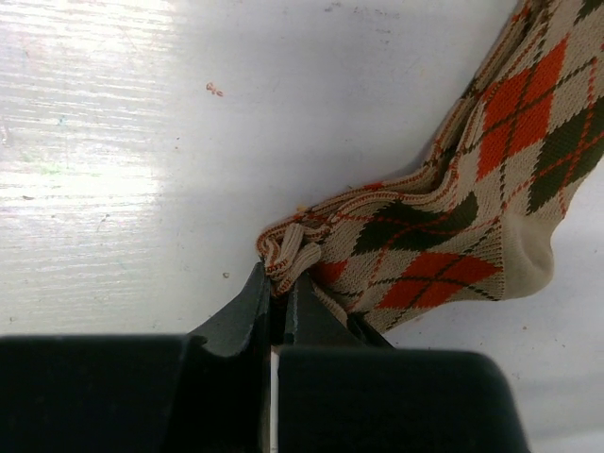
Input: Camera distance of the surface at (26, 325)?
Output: roughly 6.0 inches
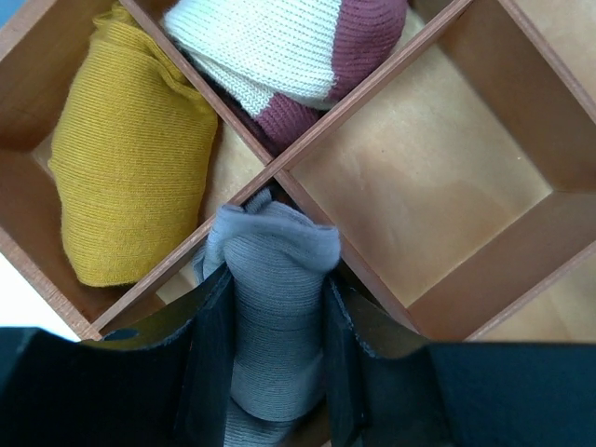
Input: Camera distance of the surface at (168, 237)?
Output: roughly 5.3 inches
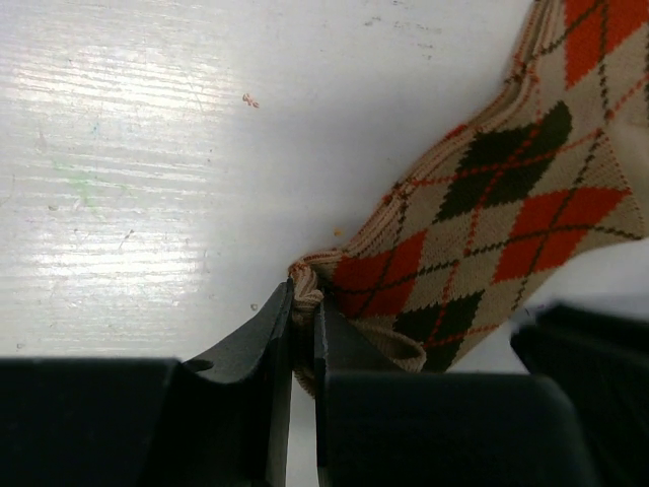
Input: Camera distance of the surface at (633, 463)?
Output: roughly 5.0 inches
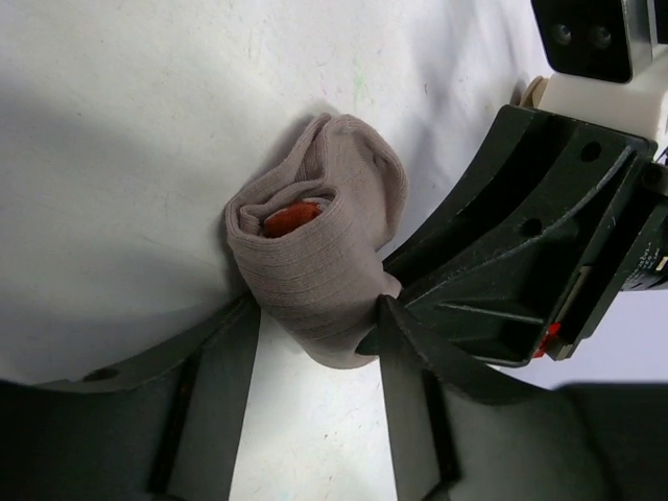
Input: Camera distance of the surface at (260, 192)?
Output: roughly 5.3 inches
